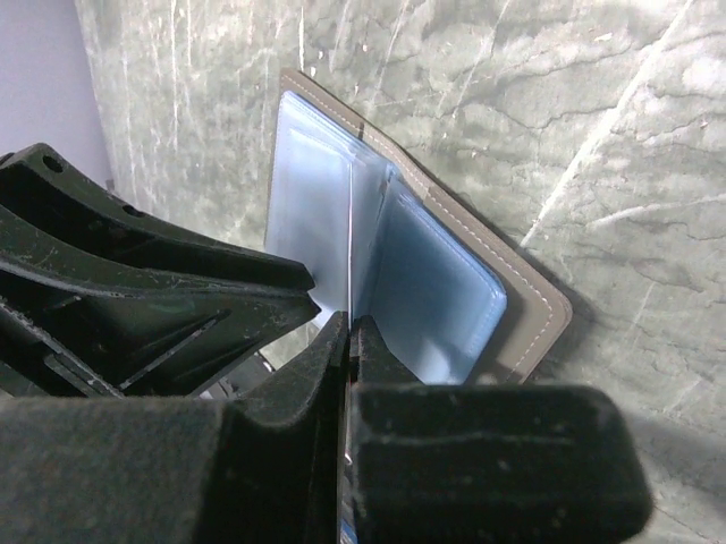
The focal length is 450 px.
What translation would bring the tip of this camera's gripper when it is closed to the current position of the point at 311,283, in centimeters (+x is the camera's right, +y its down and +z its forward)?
(-2.5, -1.0, 6.1)

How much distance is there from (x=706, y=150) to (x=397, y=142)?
0.093 meters

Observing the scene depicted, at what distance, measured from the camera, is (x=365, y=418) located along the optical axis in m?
0.033

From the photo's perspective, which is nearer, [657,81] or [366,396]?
[366,396]

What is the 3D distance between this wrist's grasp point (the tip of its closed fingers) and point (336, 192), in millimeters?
56

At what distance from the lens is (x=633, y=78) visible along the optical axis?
3.81 inches

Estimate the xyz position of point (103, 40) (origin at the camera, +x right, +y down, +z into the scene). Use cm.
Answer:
(-27.8, -23.8, 45.8)

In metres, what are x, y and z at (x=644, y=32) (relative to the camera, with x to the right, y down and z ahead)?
(0.058, -0.050, 0.093)

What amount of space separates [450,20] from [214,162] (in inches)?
8.47

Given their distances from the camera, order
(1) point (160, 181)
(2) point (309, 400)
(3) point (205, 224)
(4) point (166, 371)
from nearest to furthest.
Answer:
(2) point (309, 400), (4) point (166, 371), (3) point (205, 224), (1) point (160, 181)

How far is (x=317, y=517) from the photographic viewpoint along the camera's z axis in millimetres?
69

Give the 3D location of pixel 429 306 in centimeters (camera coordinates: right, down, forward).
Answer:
(2.0, 1.3, 15.6)

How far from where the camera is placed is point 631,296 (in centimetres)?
10.9

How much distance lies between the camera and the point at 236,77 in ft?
0.802

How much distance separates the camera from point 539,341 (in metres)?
0.131

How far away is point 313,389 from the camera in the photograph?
83mm

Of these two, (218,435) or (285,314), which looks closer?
(218,435)

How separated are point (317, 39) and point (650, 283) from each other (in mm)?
151

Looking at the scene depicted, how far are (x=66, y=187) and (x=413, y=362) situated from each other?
0.149 m

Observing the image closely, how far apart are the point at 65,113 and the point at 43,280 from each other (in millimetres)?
560

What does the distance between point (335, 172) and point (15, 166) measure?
115mm

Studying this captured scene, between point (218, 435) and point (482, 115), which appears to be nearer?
point (218, 435)

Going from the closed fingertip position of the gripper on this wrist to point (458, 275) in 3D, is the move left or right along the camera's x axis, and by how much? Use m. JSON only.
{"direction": "right", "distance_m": 0.031}

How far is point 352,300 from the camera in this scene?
18.7 cm

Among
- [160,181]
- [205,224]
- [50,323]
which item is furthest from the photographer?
[160,181]

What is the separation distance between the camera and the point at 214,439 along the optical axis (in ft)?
0.103

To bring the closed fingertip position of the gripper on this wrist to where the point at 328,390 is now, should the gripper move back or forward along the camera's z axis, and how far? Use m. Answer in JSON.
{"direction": "back", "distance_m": 0.065}
